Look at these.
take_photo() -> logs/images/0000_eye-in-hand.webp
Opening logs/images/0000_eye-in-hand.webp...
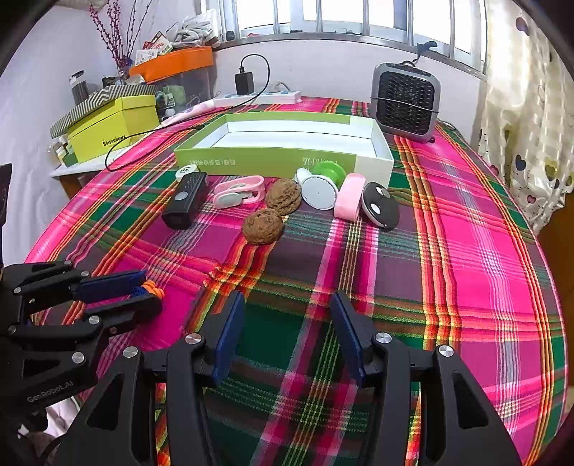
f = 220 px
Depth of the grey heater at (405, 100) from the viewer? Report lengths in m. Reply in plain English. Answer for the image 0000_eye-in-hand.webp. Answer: The grey heater at (405, 100) sits 0.261 m from the camera.
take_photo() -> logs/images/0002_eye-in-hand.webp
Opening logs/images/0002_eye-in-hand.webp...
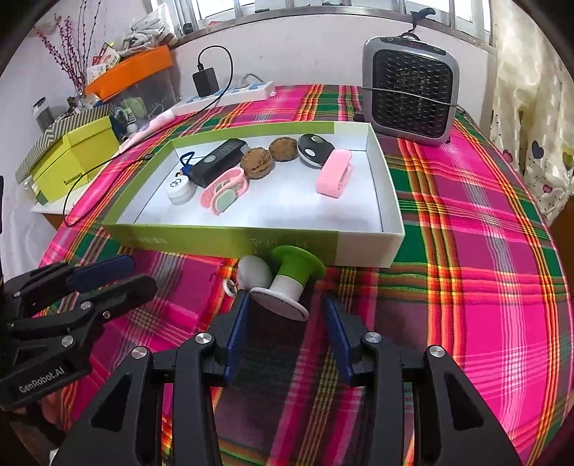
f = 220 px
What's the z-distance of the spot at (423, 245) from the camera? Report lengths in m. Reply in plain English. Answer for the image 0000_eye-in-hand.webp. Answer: Looking through the camera, the spot at (423, 245) is about 0.156 m away.
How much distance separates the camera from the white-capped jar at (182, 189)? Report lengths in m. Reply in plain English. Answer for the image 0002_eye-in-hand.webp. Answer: From where the picture was taken, the white-capped jar at (182, 189) is about 0.190 m away.
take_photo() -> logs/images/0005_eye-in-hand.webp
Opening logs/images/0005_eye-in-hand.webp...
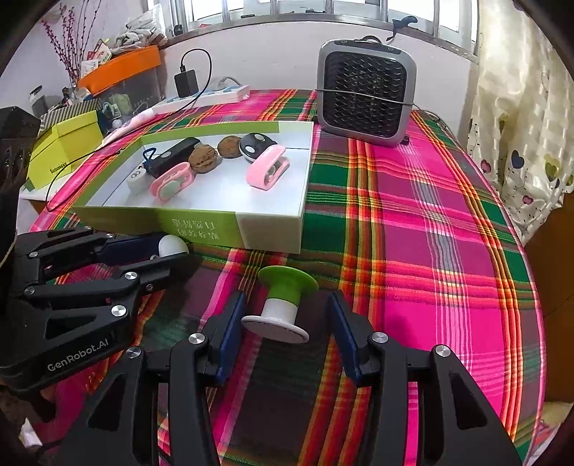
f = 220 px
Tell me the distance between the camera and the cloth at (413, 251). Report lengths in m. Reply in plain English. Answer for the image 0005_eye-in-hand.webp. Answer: Along the camera's viewing axis, the cloth at (413, 251) is 0.144 m out.
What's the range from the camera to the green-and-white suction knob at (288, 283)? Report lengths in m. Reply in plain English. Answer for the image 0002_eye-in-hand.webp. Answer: Measured from the camera, the green-and-white suction knob at (288, 283) is 0.113 m away.
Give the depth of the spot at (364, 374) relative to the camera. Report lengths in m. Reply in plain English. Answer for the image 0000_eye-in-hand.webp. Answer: The distance from the camera to the spot at (364, 374) is 0.064 m.
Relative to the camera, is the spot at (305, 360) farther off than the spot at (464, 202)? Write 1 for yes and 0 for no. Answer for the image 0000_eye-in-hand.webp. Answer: 0
